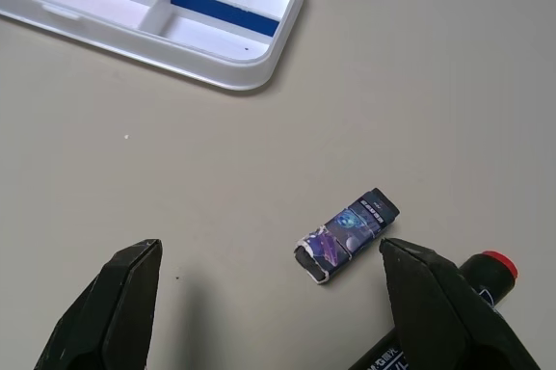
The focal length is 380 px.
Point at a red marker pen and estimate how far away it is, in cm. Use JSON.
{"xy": [485, 274], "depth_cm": 14.4}
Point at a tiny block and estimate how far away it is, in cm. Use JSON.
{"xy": [345, 234], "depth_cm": 14.7}
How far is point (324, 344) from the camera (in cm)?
14.4
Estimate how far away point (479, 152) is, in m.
0.178
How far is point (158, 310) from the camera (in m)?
0.144
